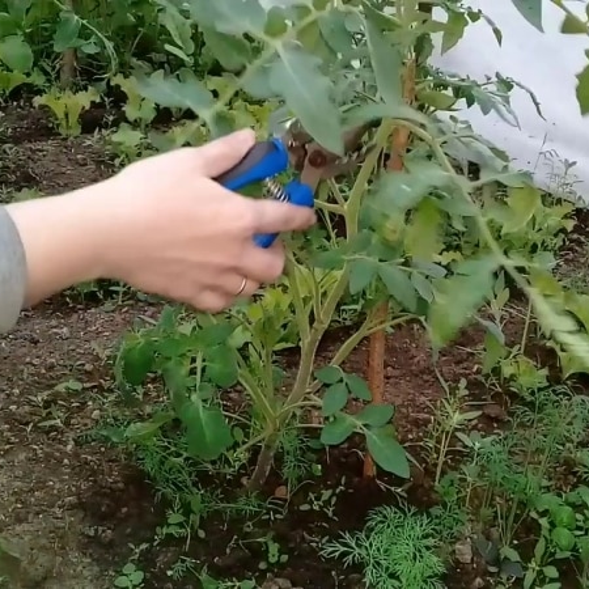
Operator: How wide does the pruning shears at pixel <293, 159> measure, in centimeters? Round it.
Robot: 6
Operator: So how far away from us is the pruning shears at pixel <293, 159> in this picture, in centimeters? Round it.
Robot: 130
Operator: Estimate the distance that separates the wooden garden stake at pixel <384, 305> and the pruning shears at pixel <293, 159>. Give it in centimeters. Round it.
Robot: 24
